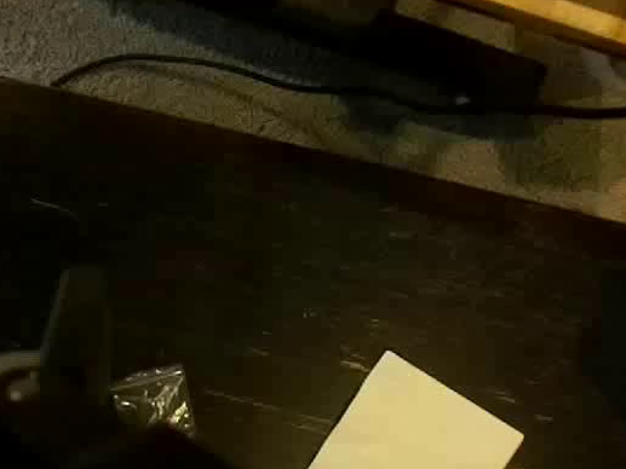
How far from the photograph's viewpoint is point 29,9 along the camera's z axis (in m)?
1.264

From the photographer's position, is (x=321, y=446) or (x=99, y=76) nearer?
(x=321, y=446)

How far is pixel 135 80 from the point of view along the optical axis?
129.8 centimetres

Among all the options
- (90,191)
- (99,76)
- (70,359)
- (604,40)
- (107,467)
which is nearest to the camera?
(107,467)

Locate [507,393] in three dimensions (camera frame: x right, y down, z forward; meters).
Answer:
(0.202, 0.168, 0.991)

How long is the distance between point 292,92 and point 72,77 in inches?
13.01

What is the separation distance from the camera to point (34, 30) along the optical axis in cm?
126.9

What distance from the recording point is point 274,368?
960mm

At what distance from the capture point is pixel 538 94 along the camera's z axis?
129.1 centimetres

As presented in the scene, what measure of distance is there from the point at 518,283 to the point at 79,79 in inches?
27.44

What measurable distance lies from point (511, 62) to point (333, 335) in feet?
1.715

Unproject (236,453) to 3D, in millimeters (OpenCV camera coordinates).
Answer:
(-84, 236, 962)

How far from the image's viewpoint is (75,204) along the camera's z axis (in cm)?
92.3

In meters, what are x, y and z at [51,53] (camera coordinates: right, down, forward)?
(-0.389, -0.270, 1.275)

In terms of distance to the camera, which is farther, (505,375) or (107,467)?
(505,375)

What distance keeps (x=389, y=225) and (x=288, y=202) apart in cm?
10.9

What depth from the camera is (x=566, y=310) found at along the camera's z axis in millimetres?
991

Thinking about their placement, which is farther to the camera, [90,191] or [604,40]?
[90,191]

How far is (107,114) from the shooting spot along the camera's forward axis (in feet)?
3.016

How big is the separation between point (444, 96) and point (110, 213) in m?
0.578

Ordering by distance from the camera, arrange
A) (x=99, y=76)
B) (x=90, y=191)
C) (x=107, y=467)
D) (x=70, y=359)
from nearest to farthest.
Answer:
(x=107, y=467) < (x=70, y=359) < (x=90, y=191) < (x=99, y=76)

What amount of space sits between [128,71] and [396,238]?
0.549 m

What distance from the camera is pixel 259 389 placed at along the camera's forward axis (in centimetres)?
96.0
